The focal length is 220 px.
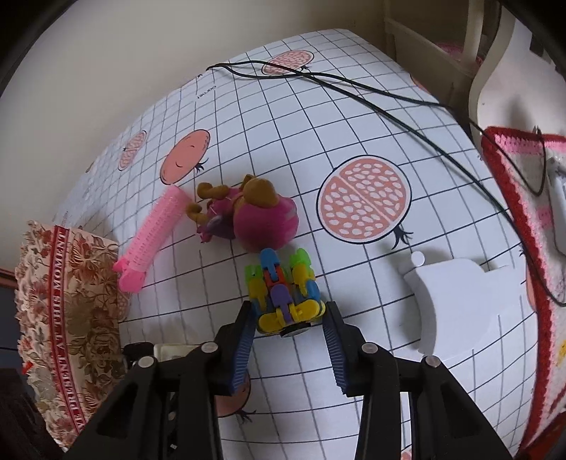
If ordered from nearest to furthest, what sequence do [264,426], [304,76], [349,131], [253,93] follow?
[264,426]
[349,131]
[304,76]
[253,93]

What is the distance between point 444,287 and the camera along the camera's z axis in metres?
0.09

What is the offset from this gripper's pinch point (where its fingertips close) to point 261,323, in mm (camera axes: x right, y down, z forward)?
(-14, 0, -25)

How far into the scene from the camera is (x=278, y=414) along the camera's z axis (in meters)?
0.12

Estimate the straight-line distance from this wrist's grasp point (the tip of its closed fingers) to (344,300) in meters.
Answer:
0.03

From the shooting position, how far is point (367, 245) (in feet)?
0.43

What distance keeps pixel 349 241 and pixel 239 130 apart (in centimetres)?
14.6

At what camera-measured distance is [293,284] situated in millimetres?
114

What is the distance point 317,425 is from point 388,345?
73mm

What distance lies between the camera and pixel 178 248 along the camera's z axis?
16.9 centimetres

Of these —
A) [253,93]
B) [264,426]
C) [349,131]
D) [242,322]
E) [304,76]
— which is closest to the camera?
[242,322]

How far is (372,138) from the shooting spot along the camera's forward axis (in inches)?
5.71

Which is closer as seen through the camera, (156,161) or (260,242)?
(260,242)

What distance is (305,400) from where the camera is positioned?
118mm

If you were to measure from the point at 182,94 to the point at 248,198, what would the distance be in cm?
28.1

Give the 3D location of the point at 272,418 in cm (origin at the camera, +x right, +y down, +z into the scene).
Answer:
(-1.0, 11.9, 11.9)

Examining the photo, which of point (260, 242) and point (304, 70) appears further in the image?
point (304, 70)

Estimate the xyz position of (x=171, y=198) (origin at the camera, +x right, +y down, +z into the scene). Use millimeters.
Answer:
(-95, -42, 158)

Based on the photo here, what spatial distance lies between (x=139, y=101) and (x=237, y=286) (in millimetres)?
408

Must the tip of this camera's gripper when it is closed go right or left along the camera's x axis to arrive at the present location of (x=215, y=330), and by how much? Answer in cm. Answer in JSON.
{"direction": "left", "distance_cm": 5.3}

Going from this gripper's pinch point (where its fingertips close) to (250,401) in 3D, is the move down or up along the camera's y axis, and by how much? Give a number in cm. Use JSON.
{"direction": "down", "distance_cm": 7.2}

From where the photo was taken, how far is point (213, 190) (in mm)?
138

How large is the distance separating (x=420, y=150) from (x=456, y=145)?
0.130ft

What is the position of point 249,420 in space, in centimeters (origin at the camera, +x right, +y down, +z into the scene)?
(-2.8, 12.6, 12.2)

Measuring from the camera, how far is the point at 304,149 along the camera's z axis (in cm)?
15.8

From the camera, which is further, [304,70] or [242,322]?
[304,70]

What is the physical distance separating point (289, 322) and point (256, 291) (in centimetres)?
2.3
